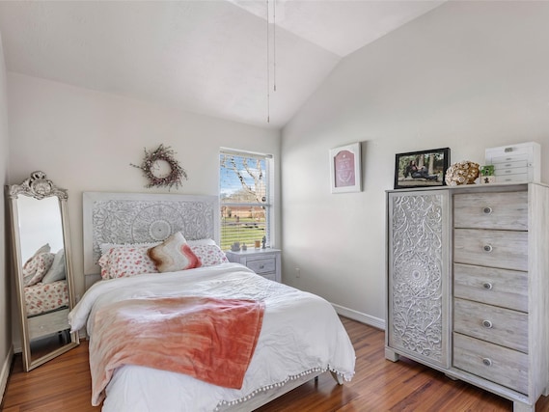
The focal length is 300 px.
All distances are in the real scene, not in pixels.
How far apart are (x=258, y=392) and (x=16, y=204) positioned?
2497 mm

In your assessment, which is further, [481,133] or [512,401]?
[481,133]

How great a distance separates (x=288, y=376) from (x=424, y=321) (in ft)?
4.01

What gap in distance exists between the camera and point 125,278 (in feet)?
9.07

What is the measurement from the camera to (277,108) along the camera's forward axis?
164 inches

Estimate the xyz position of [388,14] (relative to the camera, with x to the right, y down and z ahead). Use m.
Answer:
(1.09, -1.83, 2.91)

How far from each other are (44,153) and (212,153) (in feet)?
5.91

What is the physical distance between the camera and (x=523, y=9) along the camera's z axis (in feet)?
7.61

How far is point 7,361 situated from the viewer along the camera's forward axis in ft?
7.87

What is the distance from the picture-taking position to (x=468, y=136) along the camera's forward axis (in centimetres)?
263

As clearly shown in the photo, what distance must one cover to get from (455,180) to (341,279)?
189 cm

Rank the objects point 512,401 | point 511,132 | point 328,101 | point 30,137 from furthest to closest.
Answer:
1. point 328,101
2. point 30,137
3. point 511,132
4. point 512,401

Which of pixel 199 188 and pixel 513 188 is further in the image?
pixel 199 188

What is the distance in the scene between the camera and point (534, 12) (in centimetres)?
228

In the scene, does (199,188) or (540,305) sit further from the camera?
(199,188)

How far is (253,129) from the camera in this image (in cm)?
439

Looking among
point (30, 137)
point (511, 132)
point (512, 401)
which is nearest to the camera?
point (512, 401)

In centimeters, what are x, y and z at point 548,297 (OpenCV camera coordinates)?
(194, 65, 217)

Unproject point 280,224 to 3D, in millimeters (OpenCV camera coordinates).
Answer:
(87, 282, 4642)

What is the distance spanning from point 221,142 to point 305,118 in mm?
1206

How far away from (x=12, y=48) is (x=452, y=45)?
3839 mm

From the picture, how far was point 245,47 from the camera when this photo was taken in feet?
10.3

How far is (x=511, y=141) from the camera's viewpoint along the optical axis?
2393 millimetres
